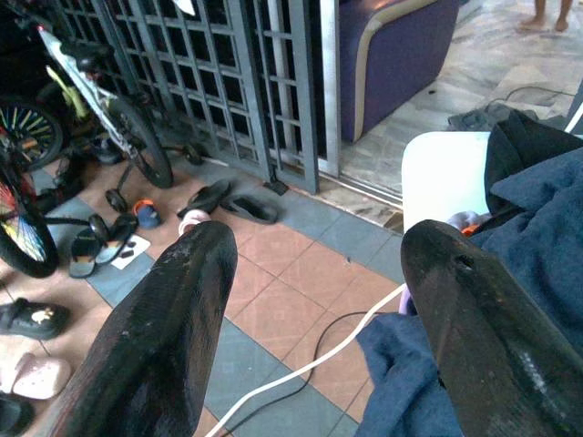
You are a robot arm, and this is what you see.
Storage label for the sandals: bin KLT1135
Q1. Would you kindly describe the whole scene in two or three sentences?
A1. This is a tiled entrance area beside a metal gate, with bicycles and scattered footwear on the left. Dark fabric is draped over a chair on the right, and a cable runs across the floor in front. Through the open gate, part of a sofa and someone's bare feet can be seen.

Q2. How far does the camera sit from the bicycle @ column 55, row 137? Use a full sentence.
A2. The bicycle @ column 55, row 137 lies at roughly 5.1ft from the camera.

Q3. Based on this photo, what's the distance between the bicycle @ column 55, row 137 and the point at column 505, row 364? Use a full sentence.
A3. The 3D distance between the bicycle @ column 55, row 137 and the point at column 505, row 364 comes to 6.1ft.

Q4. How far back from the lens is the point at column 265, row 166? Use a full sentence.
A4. The distance from the camera to the point at column 265, row 166 is 4.2ft.

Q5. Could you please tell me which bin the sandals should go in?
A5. The sandals should go in bin KLT1135.

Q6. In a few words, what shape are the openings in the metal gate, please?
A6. Rectangular, in a grid

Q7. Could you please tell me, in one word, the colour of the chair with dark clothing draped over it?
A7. White

